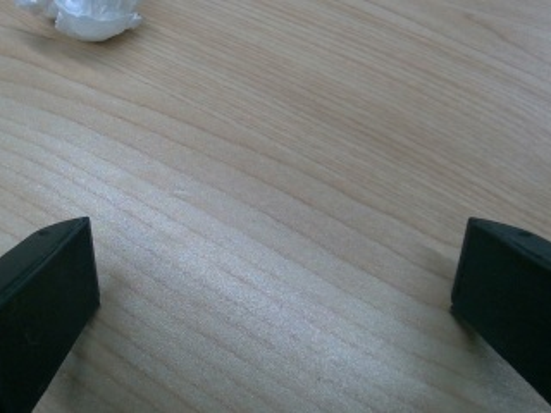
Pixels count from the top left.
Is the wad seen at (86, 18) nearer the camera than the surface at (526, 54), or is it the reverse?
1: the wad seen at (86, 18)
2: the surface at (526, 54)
1

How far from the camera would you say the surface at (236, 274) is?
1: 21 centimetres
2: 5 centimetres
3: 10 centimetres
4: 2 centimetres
3

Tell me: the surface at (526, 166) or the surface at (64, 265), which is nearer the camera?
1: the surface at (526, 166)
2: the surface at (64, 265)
2

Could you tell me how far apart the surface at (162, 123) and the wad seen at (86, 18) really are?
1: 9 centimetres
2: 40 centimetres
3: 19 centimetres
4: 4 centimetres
4

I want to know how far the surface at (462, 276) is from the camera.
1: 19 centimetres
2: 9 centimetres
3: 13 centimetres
2

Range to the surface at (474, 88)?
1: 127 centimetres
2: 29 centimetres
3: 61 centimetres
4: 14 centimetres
4

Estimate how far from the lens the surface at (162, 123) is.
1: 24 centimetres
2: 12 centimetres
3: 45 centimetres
2

